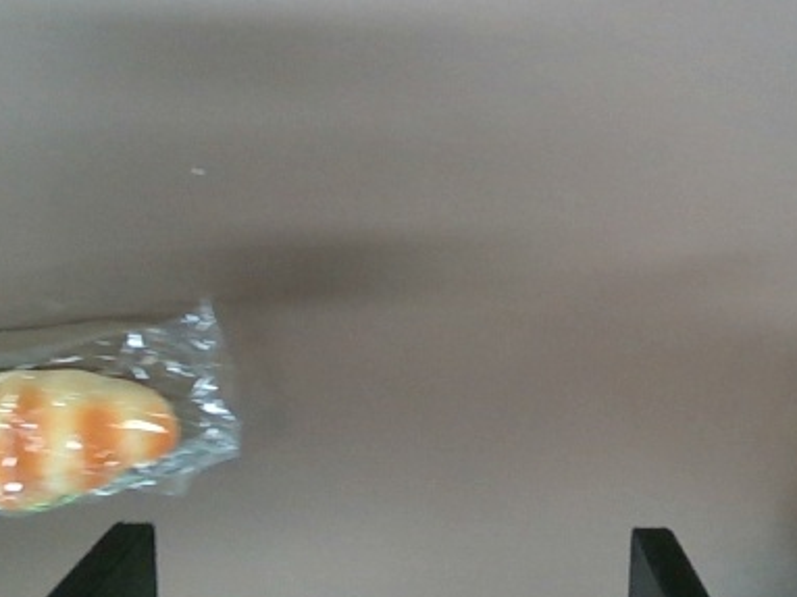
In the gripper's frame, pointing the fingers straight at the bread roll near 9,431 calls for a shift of 0.186m left and 0.068m down.
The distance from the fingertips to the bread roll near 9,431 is 0.278m.
